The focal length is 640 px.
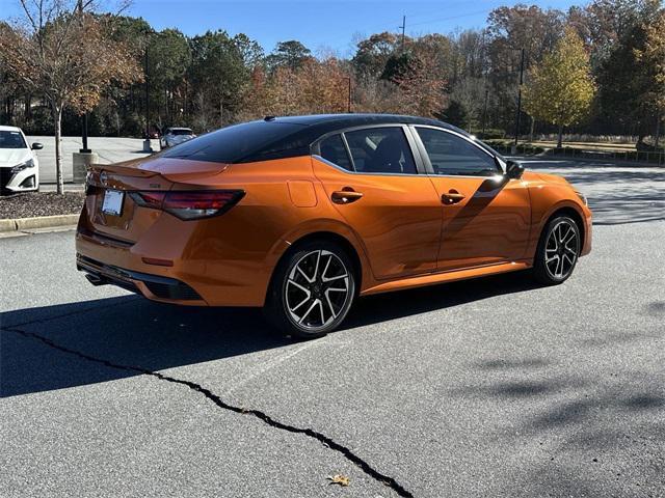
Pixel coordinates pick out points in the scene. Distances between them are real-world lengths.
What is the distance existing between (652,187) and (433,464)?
736 inches

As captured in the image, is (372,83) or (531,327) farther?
(372,83)

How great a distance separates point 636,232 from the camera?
9789 millimetres

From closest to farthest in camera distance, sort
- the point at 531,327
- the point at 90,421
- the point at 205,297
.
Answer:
the point at 90,421, the point at 205,297, the point at 531,327

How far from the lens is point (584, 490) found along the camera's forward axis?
2762mm

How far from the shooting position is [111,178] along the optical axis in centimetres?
449

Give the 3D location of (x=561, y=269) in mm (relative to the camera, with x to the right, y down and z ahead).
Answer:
(2283, 202, 6328)

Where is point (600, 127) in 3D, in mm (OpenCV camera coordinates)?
(26818, -12237, 63656)

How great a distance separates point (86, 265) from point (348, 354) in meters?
2.03

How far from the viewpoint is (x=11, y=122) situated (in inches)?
2437

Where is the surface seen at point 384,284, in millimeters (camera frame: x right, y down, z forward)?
(410, 280, 4957)

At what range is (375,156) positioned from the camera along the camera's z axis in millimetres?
4980

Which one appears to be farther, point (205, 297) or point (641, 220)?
point (641, 220)

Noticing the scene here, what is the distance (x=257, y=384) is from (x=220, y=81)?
203 ft

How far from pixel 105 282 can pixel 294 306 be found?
135 centimetres

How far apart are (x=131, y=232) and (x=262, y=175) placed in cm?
95

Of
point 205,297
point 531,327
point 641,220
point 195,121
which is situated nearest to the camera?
point 205,297

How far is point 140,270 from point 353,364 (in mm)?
1526

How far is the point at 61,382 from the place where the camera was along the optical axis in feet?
12.5

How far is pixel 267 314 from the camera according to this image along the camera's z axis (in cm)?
449

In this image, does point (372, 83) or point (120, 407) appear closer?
point (120, 407)

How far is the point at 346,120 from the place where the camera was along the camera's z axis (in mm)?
5000

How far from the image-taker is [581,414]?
3.50m
